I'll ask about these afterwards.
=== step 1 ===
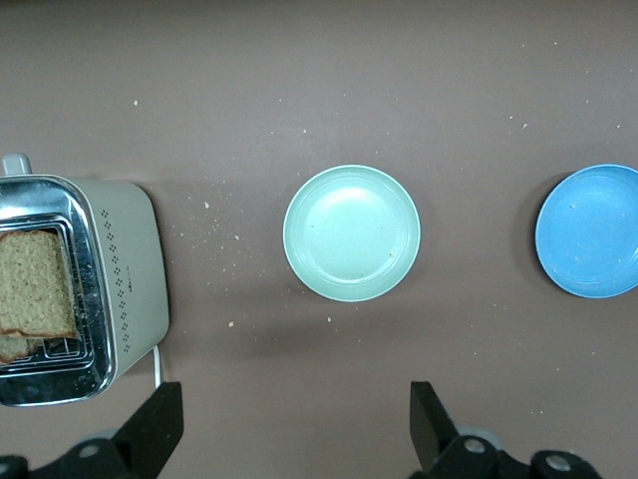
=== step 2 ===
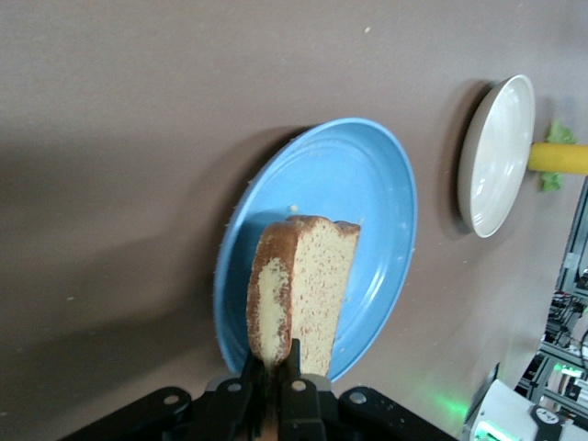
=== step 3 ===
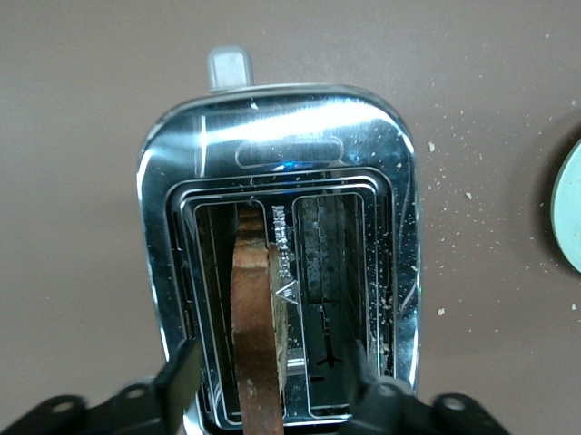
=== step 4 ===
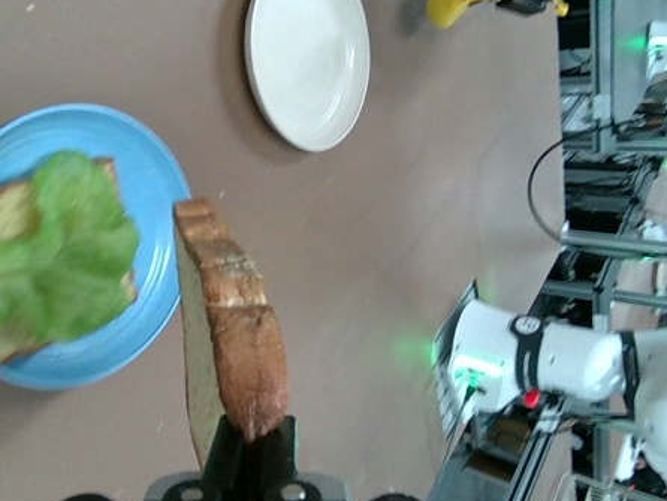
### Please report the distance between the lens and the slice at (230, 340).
14.4 cm.

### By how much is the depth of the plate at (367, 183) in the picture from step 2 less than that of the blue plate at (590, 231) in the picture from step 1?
29.8 cm.

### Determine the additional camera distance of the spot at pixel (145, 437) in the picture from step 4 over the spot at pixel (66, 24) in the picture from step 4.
11.0 cm.

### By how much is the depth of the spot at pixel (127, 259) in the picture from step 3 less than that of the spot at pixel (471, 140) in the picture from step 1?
18.6 cm.

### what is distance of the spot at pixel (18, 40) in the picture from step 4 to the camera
36.7 cm.

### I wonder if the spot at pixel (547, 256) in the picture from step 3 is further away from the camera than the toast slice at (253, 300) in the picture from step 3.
Yes.

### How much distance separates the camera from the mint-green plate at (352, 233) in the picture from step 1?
57.6 cm.

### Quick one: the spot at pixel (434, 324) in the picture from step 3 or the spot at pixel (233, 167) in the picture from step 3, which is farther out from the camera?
The spot at pixel (434, 324) in the picture from step 3.

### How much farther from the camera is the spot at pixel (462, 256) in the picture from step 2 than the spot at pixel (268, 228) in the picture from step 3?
31.7 cm.

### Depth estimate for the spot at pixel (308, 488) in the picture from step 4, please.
12.1 cm.

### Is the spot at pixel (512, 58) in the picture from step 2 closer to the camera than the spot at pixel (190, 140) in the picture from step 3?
No.

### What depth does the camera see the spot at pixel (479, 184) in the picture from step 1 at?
57.4 cm.

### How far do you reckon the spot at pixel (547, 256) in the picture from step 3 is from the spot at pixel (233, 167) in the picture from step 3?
37.7 cm.

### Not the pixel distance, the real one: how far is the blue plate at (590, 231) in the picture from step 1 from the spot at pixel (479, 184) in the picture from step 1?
18.2 cm.

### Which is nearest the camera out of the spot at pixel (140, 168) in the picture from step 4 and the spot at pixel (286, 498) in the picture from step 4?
The spot at pixel (286, 498) in the picture from step 4.

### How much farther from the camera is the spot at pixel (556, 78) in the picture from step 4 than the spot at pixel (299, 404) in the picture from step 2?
135.5 cm.

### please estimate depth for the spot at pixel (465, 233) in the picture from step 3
37.5 cm.

